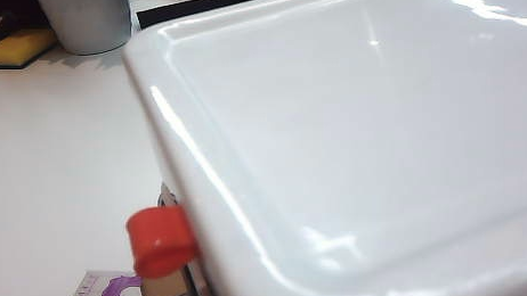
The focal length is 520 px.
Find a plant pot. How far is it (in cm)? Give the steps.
Pixel: (84, 6)
Opposite edges: (47, 17), (128, 9)
Size in the image = √((128 - 47)² + (17 - 9)²) = 81 px
Real size ≈ 12.7 cm
Distance from the camera = focal length × real size / size in the image = 520 × 12.7 / 81 = 81.5 cm
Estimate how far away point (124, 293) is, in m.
0.359
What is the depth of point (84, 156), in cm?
58.8
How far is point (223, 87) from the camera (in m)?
0.130
